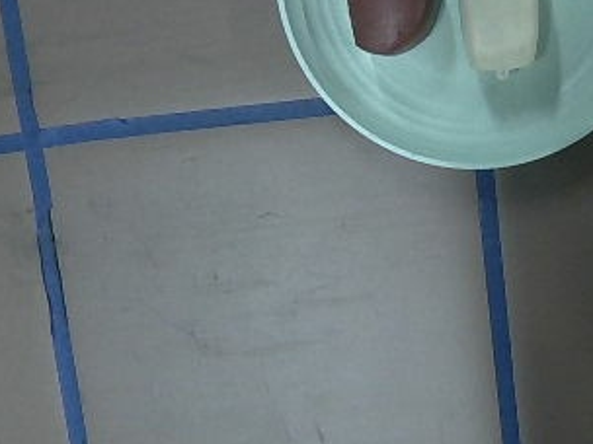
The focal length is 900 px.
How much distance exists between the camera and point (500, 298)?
19.10 inches

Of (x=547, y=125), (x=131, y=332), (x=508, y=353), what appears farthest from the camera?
(x=131, y=332)

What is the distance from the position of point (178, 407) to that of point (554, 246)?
0.229 meters

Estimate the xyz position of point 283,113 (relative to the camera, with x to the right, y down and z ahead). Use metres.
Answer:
(-0.006, -0.058, 0.493)

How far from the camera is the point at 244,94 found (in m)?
0.495

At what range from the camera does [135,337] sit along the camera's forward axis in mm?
523

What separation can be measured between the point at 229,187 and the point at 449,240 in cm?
12.3

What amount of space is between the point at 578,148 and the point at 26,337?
32.3 cm

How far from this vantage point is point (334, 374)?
1.662 feet

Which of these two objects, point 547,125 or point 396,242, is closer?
point 547,125

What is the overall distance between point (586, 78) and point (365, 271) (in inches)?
6.19

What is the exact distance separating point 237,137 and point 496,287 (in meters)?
0.163

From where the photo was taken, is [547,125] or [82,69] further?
[82,69]

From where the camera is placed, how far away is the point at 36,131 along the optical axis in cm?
51.7

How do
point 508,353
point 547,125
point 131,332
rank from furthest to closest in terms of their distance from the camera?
point 131,332 > point 508,353 > point 547,125

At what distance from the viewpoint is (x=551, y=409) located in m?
0.488

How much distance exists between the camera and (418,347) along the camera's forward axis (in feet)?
1.629

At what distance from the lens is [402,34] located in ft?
1.434

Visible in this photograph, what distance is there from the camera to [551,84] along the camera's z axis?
46.1cm

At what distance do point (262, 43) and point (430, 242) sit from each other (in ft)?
0.458

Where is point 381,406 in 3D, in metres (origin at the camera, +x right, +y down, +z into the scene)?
(0.047, 0.103, 0.504)

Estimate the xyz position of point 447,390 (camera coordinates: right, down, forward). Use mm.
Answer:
(83, 94, 496)
